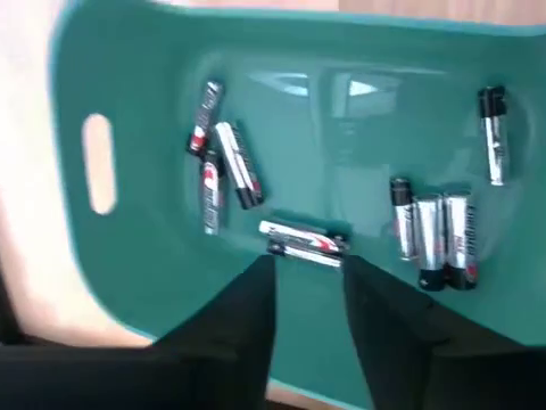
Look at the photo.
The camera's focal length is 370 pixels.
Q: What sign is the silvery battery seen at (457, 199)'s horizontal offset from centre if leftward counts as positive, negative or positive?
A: Negative
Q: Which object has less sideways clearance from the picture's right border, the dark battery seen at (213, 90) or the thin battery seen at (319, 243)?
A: The thin battery
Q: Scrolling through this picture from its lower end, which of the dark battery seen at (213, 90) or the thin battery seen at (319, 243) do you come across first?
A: The thin battery
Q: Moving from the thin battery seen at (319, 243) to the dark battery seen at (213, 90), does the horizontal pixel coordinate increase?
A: No
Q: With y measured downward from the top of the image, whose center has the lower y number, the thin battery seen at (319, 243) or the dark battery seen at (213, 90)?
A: The dark battery
